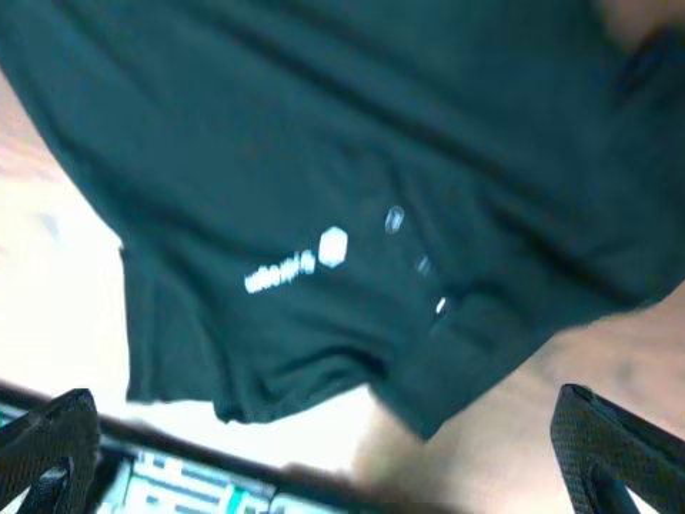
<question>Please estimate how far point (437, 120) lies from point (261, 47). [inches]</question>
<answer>5.6 inches</answer>
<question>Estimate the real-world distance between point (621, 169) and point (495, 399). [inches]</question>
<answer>Estimated: 8.3 inches.</answer>
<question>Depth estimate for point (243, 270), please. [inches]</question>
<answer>It's about 15.0 inches away.</answer>
